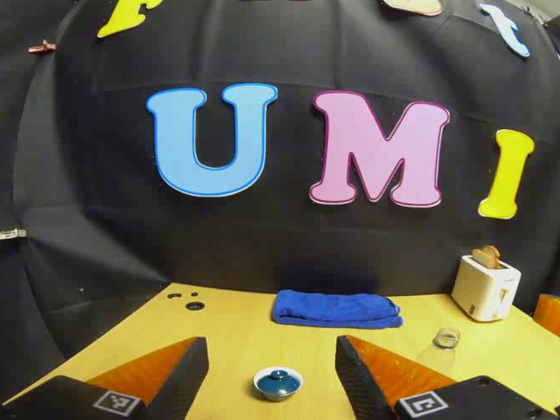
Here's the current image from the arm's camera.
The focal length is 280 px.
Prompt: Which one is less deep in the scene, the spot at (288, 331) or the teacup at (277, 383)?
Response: It's the teacup at (277, 383).

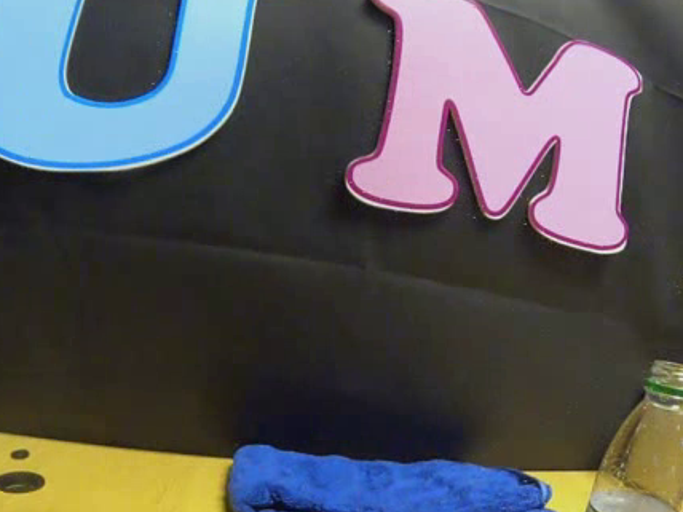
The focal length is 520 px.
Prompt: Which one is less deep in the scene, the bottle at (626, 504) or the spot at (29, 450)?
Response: It's the bottle at (626, 504).

